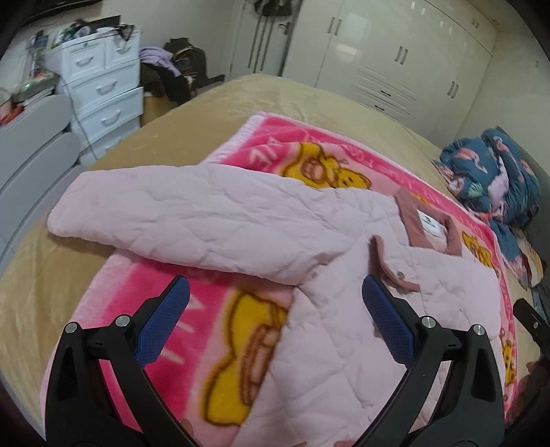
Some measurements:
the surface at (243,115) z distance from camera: 23.7 inches
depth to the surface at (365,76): 70.7 inches
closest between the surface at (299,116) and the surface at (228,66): The surface at (299,116)
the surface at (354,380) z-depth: 6.5 inches
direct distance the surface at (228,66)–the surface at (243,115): 106.8 inches
